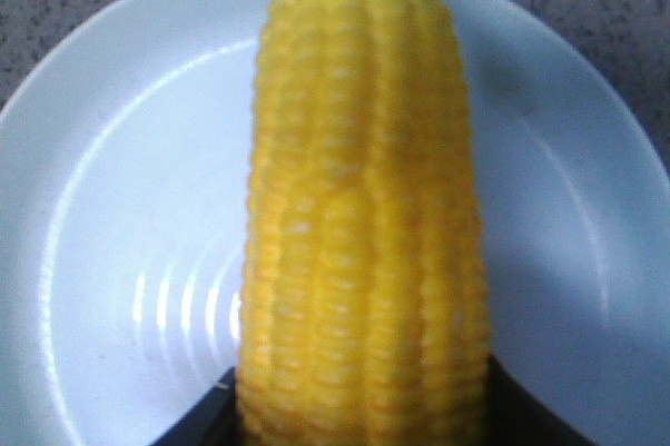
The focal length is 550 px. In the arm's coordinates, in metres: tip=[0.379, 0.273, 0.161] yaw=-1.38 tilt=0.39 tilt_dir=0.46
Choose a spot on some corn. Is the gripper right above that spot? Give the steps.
Corn: pixel (364, 347)
Going straight down, the gripper lands at: (366, 404)
Error right in the image ≈ 0.002 m
Error up in the image ≈ 0.016 m
Image right, in the arm's axes = (cos(yaw), sin(yaw)) = (cos(-1.38), sin(-1.38)) = (0.190, -0.982)
Image up, in the arm's axes = (-sin(yaw), cos(yaw)) = (0.982, 0.190)
Move = error right × image right + error up × image up = 0.002 × (0.190, -0.982) + 0.016 × (0.982, 0.190) = (0.016, 0.001) m
Goal = tip + move = (0.379, 0.273) + (0.016, 0.001) = (0.395, 0.274) m
Length of the move = √(0.016² + 0.001²) = 0.016 m
Lined up (within 0.02 m)? 0.016 < 0.02, so yes
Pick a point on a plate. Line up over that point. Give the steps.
Plate: pixel (125, 132)
Going straight down, the gripper lands at: (366, 404)
Error right in the image ≈ -0.066 m
Error up in the image ≈ 0.067 m
Image right, in the arm's axes = (cos(yaw), sin(yaw)) = (cos(-1.38), sin(-1.38)) = (0.190, -0.982)
Image up, in the arm's axes = (-sin(yaw), cos(yaw)) = (0.982, 0.190)
Move = error right × image right + error up × image up = -0.066 × (0.190, -0.982) + 0.067 × (0.982, 0.190) = (0.053, 0.078) m
Goal = tip + move = (0.379, 0.273) + (0.053, 0.078) = (0.432, 0.351) m
Length of the move = √(0.053² + 0.078²) = 0.094 m
Already lined up (within 0.02 m)? 0.094 ≥ 0.02, so no
